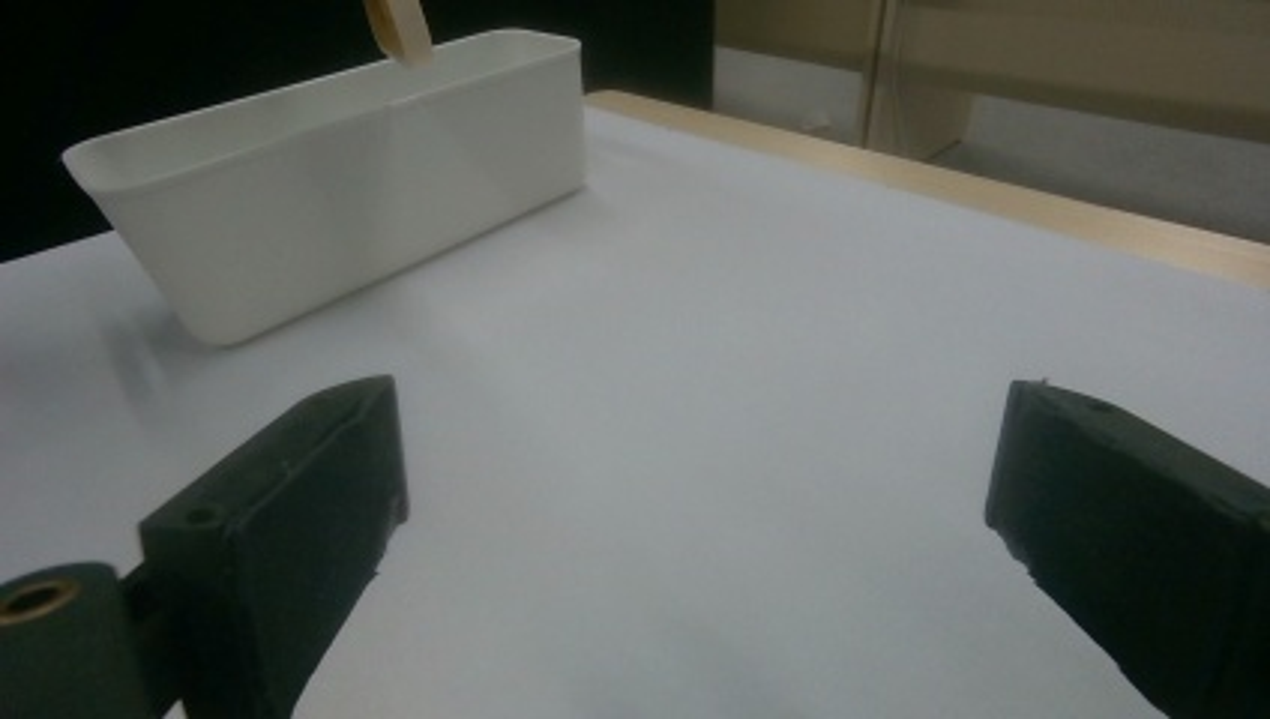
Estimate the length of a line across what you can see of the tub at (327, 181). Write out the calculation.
True size ≈ 26.5 cm
Edge pixels: (133, 250), (580, 46)
Apparent size = sqrt((580 - 133)^2 + (250 - 46)^2) = 491 px
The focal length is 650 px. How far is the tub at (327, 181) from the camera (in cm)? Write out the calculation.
Depth = focal length * true size / apparent size = 650 * 26.5 / 491 = 35.1 cm
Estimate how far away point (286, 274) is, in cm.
34.1
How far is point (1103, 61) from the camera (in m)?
1.338
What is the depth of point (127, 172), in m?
0.348
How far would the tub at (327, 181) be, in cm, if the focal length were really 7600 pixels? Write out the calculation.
Depth = focal length * true size / apparent size = 7600 * 26.5 / 491 = 410.2 cm
